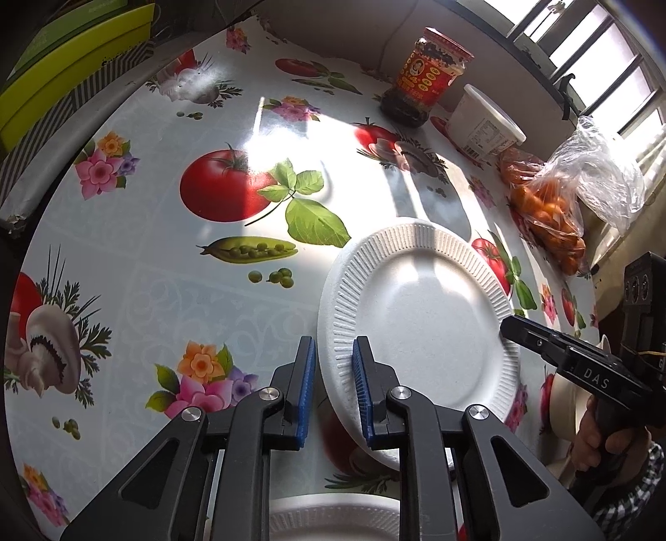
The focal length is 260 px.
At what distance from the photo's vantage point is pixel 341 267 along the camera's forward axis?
0.135m

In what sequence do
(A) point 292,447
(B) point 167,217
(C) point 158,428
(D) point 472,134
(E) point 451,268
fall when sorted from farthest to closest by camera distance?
(D) point 472,134, (E) point 451,268, (B) point 167,217, (C) point 158,428, (A) point 292,447

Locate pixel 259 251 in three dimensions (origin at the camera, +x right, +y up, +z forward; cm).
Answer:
(-4.2, 1.5, 14.4)

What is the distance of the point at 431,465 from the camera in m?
0.046

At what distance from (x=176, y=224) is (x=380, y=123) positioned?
241 millimetres

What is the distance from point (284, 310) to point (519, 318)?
0.176 meters

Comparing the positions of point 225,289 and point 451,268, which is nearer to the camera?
point 225,289

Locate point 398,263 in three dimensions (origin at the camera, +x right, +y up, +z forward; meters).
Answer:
(0.044, 0.010, 0.163)

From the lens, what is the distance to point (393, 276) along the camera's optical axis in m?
0.160

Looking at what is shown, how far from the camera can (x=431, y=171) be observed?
0.244 m

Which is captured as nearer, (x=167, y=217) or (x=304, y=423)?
(x=304, y=423)

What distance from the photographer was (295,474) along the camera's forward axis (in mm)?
104

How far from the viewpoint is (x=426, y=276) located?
0.564ft

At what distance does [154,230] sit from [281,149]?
11.5 cm

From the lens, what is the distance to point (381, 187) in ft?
0.660

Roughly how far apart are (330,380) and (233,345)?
5.2cm

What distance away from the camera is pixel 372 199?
192 millimetres

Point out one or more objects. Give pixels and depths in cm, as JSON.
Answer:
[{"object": "table", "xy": [137, 291], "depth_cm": 11.1}, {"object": "white foam plate", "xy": [421, 316], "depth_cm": 15.7}]
